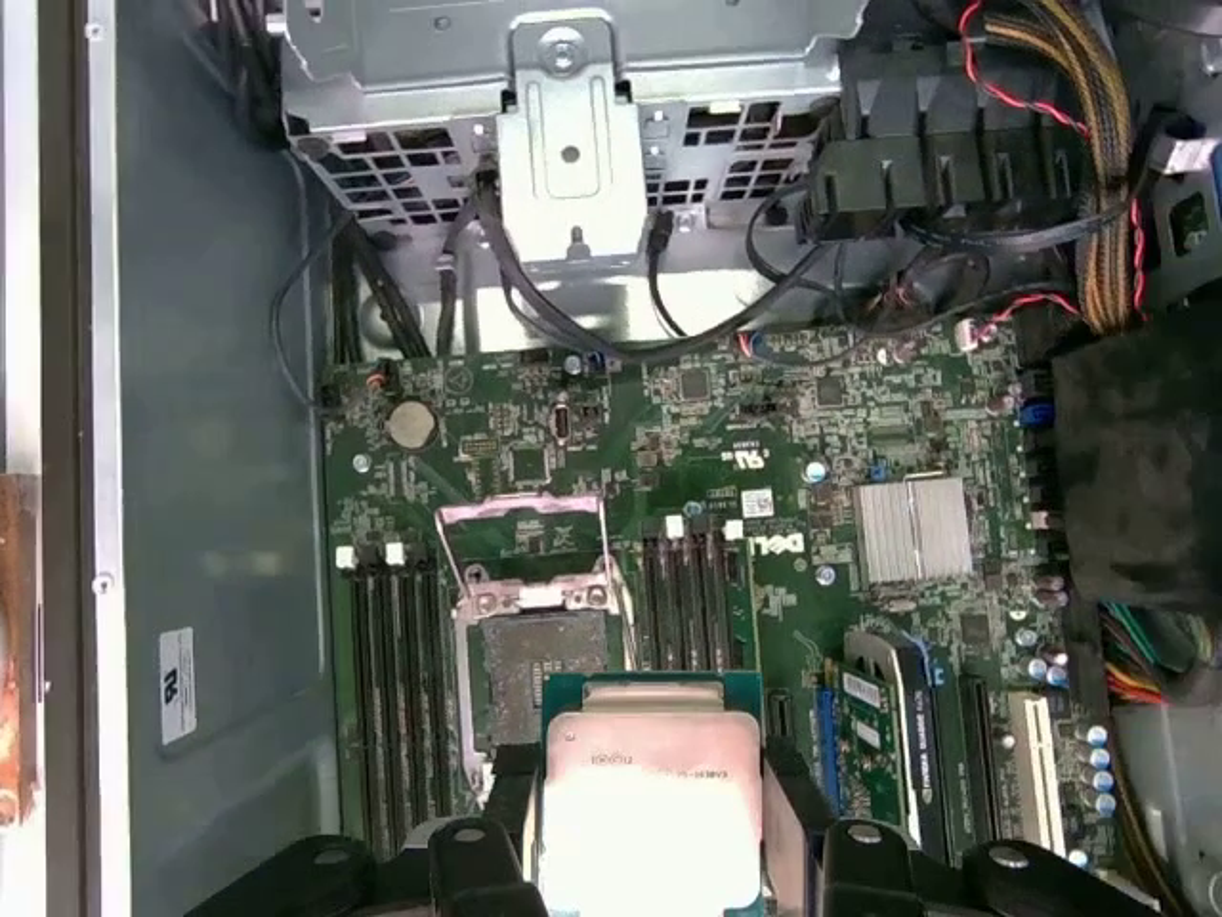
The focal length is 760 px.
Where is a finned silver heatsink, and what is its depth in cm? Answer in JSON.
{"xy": [913, 530], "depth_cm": 31.4}
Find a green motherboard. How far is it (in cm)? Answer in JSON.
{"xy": [764, 411], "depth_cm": 32.5}
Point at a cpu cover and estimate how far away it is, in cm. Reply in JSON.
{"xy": [526, 507], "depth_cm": 32.6}
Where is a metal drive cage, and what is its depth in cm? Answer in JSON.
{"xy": [573, 96], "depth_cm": 25.6}
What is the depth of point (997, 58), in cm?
25.4
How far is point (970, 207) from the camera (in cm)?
26.4
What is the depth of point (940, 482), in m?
0.32
